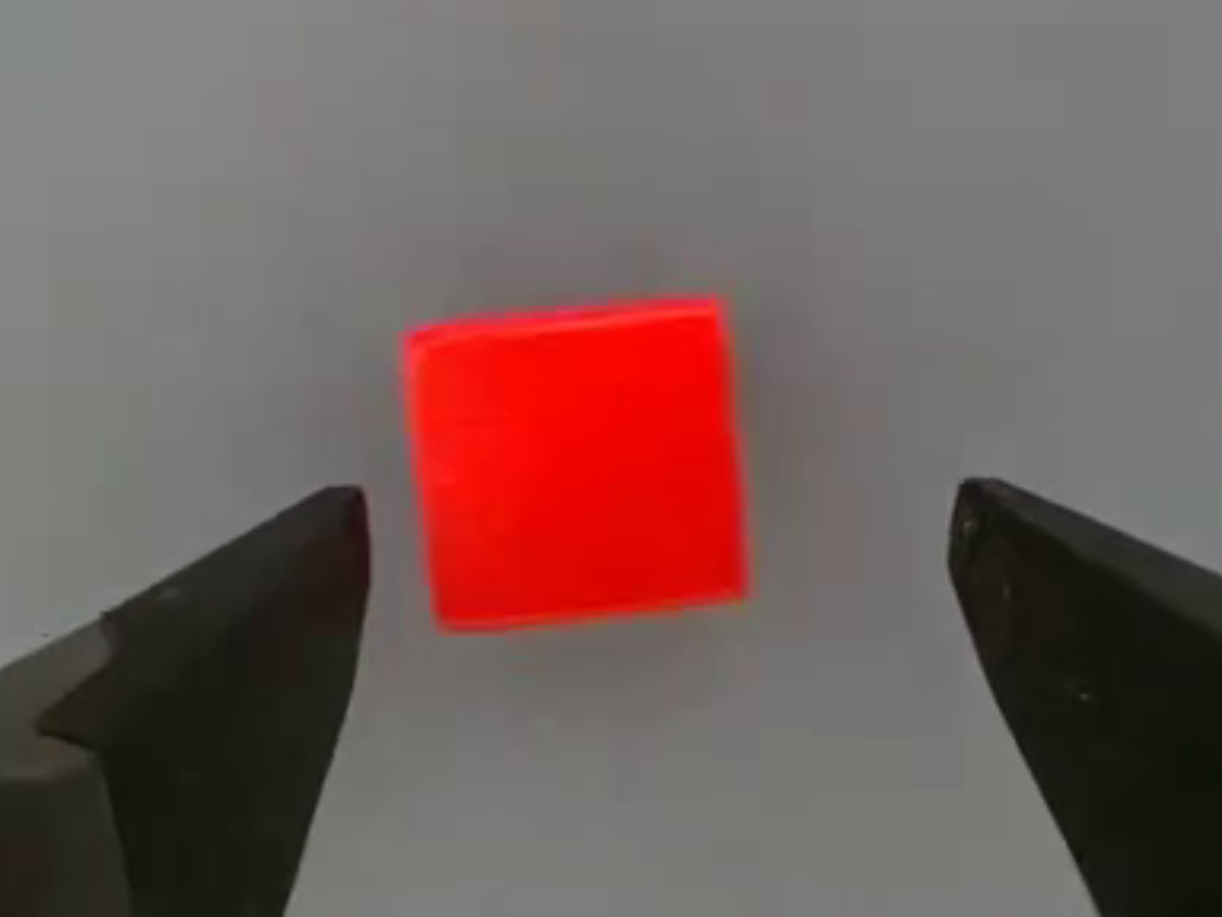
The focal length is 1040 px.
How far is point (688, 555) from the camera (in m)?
0.103
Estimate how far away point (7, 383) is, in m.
0.120
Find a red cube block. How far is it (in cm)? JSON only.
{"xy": [574, 463], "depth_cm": 10.1}
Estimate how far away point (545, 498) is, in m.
0.101
